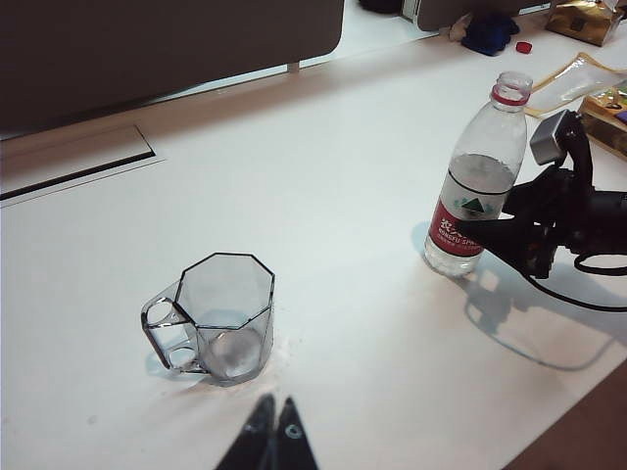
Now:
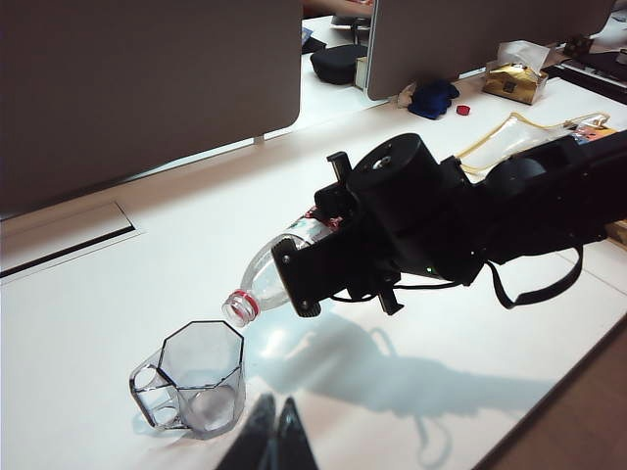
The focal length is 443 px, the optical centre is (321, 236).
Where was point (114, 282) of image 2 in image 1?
[130, 210]
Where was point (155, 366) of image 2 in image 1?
[171, 300]
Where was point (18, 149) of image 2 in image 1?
[27, 55]
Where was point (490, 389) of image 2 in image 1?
[555, 354]
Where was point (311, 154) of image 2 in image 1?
[352, 86]
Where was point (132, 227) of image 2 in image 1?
[152, 153]
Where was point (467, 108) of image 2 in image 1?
[529, 45]
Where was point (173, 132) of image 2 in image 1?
[200, 49]
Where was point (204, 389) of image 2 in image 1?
[227, 329]
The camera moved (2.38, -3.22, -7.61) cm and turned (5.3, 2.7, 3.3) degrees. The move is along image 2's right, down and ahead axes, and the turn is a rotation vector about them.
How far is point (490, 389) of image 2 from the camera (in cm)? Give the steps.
Match in image 1: (555, 354)
Lens distortion: small
Corrected for the turn = (555, 354) rotated by (-5.3, -2.7, -3.3) degrees = (542, 382)
Parallax in x = 542 − 490 = 52 px
Pixels from centre = 542 − 321 = 221 px
Depth = (focal length × move right − pixels from centre × move ahead) / parallax = (443 × 2.38 − 221 × (-7.61)) / 52 = (1054.34 − (-1681.81)) / 52 = 2736.15 / 52 = 52.6 cm
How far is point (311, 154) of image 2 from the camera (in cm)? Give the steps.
Match in image 1: (352, 86)
Lens distortion: small
Corrected for the turn = (352, 86) rotated by (-5.3, -2.7, -3.3) degrees = (323, 130)
Parallax in y = 130 − 154 = -24 px
Pixels from centre = 130 − 236 = -106 px
Depth = (focal length × move down − pixels from centre × move ahead) / parallax = (443 × (-3.22) − (-106) × (-7.61)) / (-24) = (-1426.46 − 806.66) / (-24) = -2233.12 / (-24) = 93.0 cm
